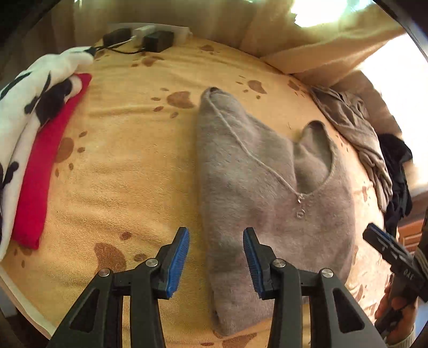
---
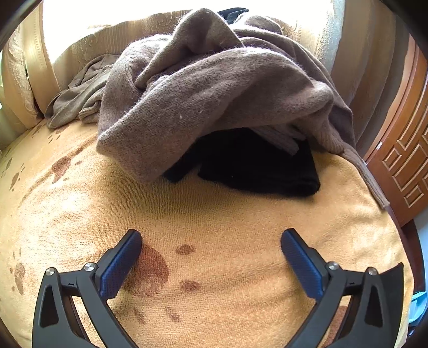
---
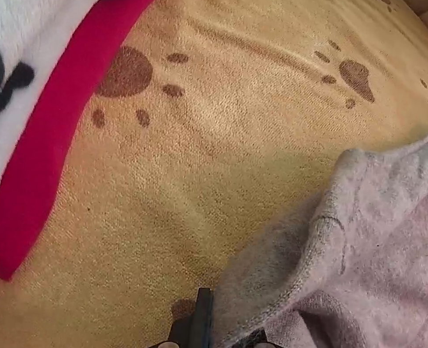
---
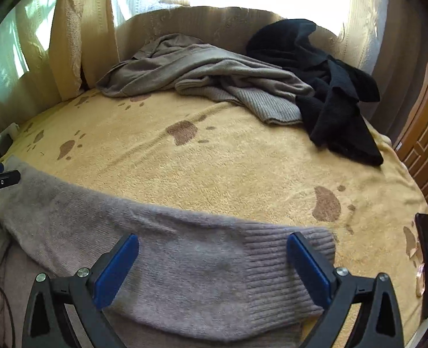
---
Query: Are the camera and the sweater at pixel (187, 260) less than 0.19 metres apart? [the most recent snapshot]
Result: yes
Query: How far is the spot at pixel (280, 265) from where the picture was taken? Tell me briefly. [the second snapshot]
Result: Estimated at 0.097 metres.
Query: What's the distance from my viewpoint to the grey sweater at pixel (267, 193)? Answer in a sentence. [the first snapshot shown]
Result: The grey sweater at pixel (267, 193) sits about 0.149 metres away.
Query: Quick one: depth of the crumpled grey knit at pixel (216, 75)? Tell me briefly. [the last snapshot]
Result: Roughly 0.249 metres from the viewpoint.
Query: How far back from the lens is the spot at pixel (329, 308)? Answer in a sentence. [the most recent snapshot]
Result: I'd estimate 0.042 metres.
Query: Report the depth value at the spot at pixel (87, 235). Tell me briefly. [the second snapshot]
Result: Looks like 0.106 metres.
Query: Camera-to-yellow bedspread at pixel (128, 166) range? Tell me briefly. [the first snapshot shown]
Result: Looks like 0.162 metres.
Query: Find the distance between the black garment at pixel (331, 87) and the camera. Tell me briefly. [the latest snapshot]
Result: 0.190 metres or so.
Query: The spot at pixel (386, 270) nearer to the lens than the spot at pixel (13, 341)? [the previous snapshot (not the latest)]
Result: no
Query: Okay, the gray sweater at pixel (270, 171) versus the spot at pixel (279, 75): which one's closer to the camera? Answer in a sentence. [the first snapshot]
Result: The gray sweater at pixel (270, 171) is in front.
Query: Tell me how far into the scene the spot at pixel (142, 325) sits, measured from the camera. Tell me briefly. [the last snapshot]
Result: 0.078 metres.
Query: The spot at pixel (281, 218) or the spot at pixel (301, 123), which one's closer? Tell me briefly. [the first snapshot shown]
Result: Looks like the spot at pixel (281, 218).
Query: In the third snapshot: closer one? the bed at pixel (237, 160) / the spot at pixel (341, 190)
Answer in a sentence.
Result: The spot at pixel (341, 190) is in front.
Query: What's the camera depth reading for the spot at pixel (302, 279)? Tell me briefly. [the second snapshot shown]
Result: 0.068 metres, roughly.
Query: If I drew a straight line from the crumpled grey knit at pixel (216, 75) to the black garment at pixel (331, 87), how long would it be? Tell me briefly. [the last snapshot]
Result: About 0.176 metres, straight-line.
